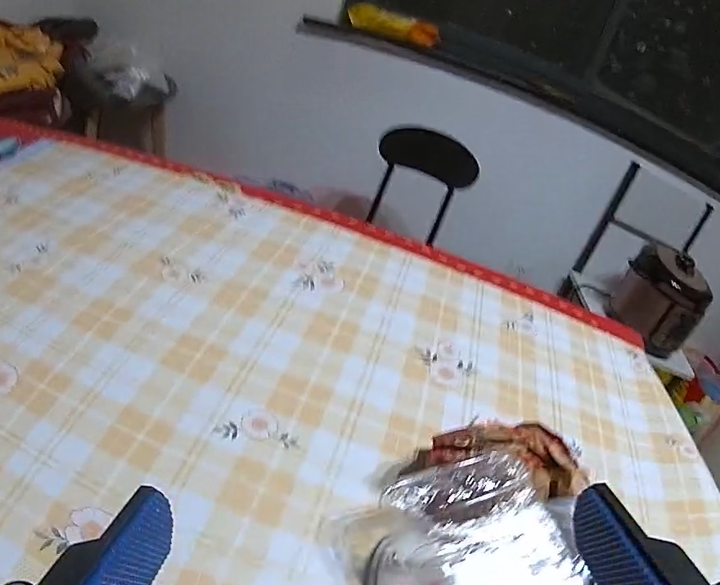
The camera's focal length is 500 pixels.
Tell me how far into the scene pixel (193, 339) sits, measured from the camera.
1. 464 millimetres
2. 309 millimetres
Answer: 1.
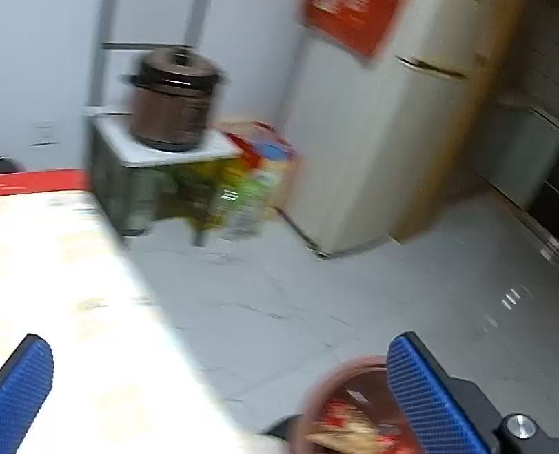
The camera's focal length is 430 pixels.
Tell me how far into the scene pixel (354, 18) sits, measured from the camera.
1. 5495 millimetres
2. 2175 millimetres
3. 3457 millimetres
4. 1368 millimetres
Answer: 4.
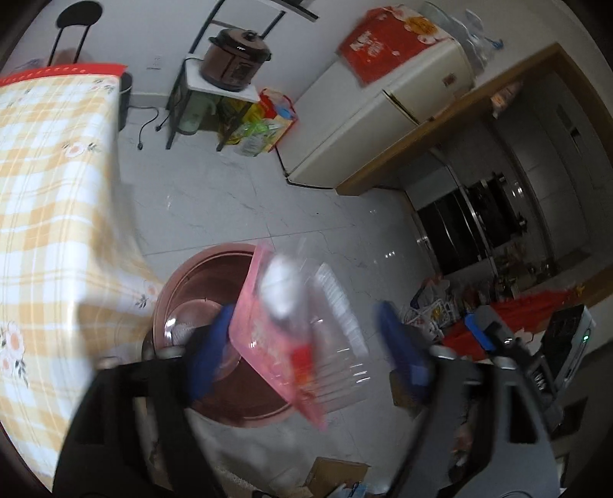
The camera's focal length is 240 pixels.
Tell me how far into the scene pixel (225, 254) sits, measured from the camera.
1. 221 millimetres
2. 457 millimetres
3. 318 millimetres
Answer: 3.
